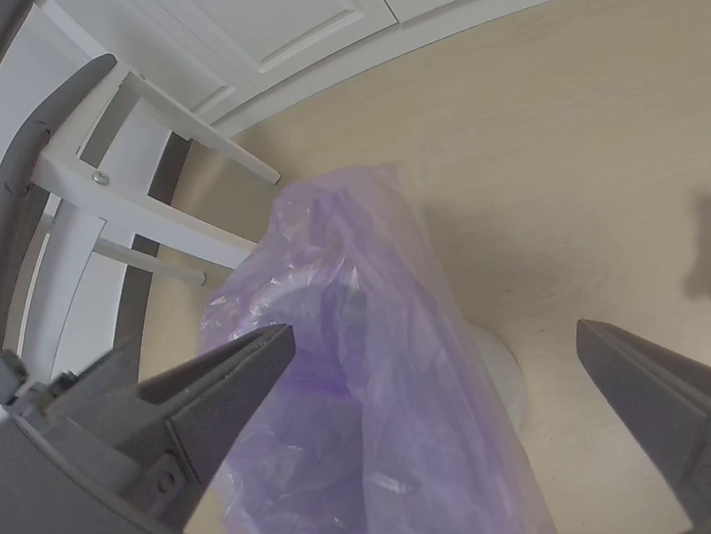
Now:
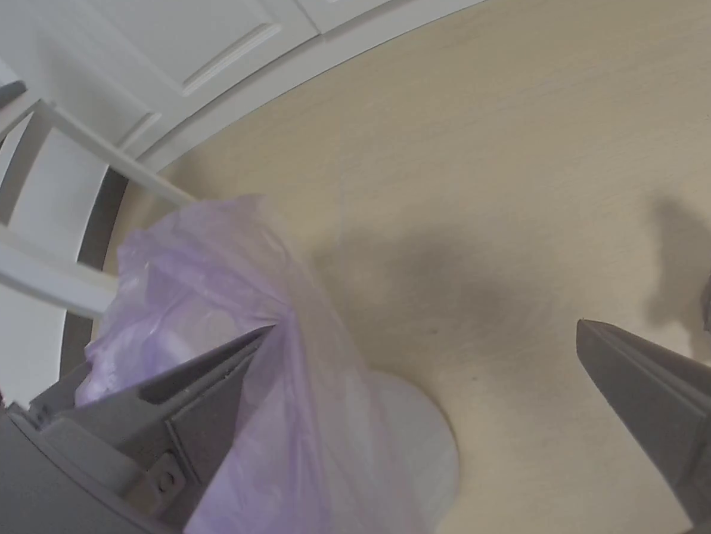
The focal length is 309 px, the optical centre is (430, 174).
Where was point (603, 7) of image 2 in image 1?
[662, 16]
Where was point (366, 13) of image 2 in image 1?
[442, 6]
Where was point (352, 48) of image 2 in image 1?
[426, 36]
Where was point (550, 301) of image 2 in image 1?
[607, 270]
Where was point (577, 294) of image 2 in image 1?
[629, 266]
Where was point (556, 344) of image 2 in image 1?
[610, 305]
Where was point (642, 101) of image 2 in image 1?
[692, 108]
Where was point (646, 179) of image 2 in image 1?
[691, 176]
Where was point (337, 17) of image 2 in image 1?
[415, 8]
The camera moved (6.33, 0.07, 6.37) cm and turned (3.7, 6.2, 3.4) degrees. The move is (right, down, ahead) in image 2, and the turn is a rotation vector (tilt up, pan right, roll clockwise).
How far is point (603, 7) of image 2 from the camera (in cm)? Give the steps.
Same point in image 1: (662, 16)
Lens distortion: too large to triangulate
Depth ≈ 43.8 cm
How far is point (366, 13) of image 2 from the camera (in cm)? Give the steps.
Same point in image 1: (442, 6)
Lens distortion: too large to triangulate
Depth ≈ 53.8 cm
